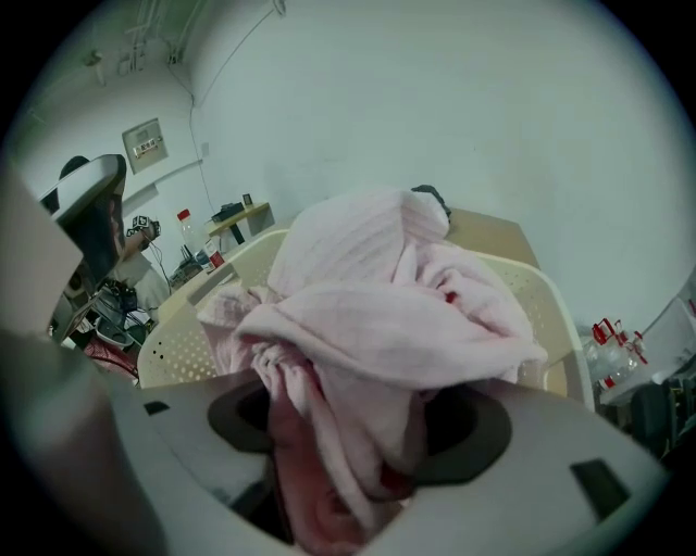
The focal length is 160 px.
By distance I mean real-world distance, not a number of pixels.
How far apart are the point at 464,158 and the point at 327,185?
77.7 cm

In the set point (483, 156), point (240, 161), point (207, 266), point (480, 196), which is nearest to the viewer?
point (207, 266)

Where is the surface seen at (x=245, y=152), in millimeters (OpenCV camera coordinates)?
(-939, -1143, 1109)

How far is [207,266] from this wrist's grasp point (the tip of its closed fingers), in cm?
49.5

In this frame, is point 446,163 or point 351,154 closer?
point 446,163

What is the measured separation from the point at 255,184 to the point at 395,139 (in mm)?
1360

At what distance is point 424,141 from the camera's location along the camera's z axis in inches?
21.76

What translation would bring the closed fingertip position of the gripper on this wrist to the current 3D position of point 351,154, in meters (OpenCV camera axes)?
(0.018, -0.725, 0.652)

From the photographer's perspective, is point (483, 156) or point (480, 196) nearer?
point (483, 156)

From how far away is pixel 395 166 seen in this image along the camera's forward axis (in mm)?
694

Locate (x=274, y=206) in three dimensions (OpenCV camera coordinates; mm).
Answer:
(-708, -685, 1396)

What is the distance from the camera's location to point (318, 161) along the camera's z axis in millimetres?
881

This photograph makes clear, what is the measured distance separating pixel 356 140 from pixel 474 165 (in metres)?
0.574

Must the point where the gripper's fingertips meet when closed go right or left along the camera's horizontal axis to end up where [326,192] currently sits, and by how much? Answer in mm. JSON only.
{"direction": "left", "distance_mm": 145}

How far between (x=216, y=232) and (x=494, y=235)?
1.782m

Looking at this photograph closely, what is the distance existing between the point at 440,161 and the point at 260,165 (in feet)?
4.483

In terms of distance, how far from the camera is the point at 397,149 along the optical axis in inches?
24.96

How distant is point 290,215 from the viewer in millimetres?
1354

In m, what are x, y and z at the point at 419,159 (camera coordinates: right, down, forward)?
(0.315, -0.547, 0.615)

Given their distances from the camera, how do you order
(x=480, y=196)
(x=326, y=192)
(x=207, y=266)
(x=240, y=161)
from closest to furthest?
(x=207, y=266), (x=480, y=196), (x=326, y=192), (x=240, y=161)

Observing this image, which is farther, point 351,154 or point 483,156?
point 351,154

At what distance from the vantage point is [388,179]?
755 millimetres

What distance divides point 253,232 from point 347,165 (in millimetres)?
1673

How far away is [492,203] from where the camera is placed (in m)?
0.556

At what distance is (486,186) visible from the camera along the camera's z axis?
20.79 inches

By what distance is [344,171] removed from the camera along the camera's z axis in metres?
0.845
